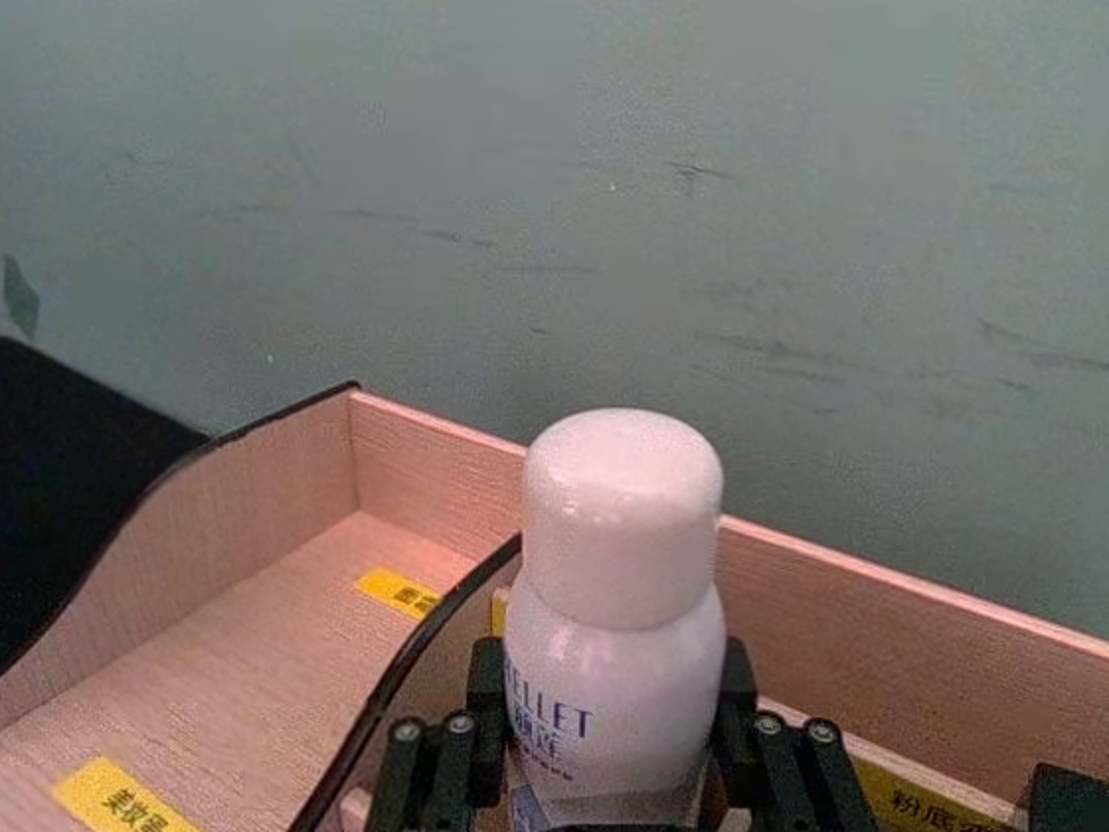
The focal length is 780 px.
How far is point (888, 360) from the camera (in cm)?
26.6
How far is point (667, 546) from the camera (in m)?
0.12
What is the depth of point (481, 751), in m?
0.14
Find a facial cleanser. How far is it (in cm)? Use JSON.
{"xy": [617, 597], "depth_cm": 12.3}
